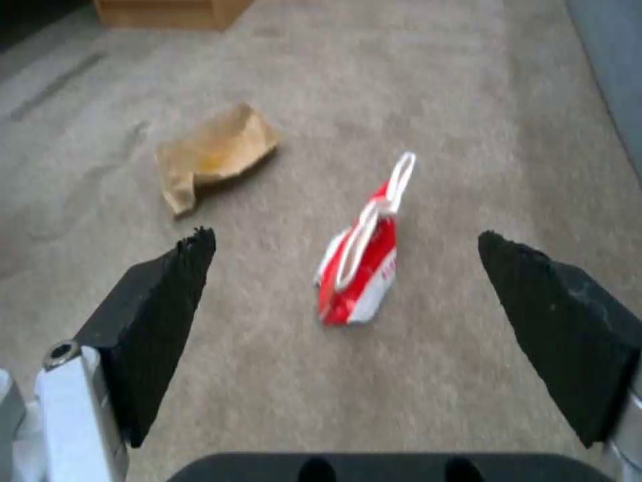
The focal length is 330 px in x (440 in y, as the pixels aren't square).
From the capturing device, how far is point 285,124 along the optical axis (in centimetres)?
56.5

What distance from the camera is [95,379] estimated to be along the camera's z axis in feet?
0.221

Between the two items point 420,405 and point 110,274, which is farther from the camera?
point 110,274

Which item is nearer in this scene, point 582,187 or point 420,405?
point 420,405

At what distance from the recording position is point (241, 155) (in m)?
0.463

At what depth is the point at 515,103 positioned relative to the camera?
0.537 m

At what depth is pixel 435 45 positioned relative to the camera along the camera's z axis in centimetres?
68.8

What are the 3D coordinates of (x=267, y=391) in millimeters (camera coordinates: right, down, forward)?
(-51, 105, 304)

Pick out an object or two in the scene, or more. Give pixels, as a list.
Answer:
- packet (360, 258)

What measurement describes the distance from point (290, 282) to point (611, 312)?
31.5 cm

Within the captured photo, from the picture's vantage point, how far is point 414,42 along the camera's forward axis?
70.6cm

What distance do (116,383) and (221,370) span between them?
263mm

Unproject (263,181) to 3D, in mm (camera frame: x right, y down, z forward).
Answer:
(-87, -68, 483)

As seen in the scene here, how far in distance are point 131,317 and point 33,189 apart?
0.621m

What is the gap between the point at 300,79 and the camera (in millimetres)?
657

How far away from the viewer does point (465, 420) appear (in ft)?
0.901

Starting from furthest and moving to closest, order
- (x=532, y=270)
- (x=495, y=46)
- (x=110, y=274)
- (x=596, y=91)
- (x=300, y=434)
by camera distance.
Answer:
(x=495, y=46)
(x=596, y=91)
(x=110, y=274)
(x=300, y=434)
(x=532, y=270)

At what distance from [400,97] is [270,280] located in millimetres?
367
